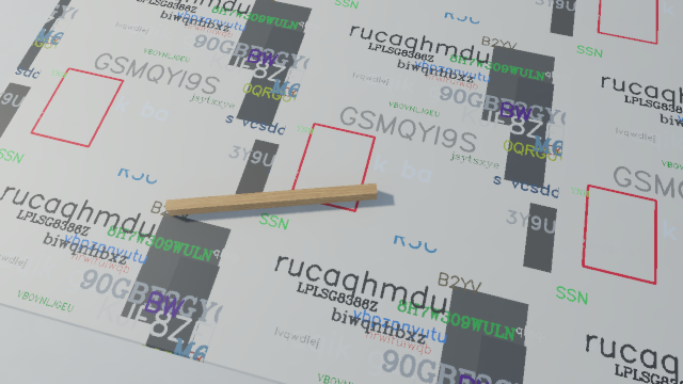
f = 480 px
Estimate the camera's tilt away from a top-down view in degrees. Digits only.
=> 23
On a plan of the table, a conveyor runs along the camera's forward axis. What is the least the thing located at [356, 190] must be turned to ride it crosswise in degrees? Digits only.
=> 5
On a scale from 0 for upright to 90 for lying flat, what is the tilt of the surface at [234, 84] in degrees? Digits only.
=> 90
